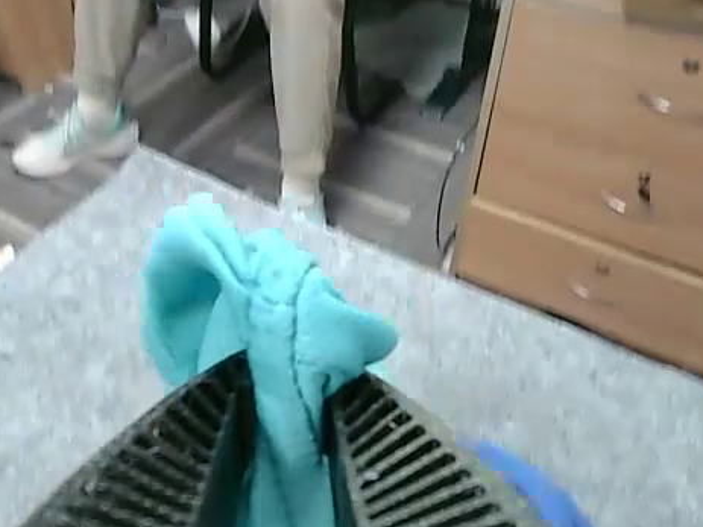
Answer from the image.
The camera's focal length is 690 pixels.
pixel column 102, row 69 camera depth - 125.4 centimeters
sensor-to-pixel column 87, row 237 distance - 50.3 centimeters
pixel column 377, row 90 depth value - 151.2 centimeters
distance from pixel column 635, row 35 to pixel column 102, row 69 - 92.1 centimeters
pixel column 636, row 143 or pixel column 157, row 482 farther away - pixel column 636, row 143
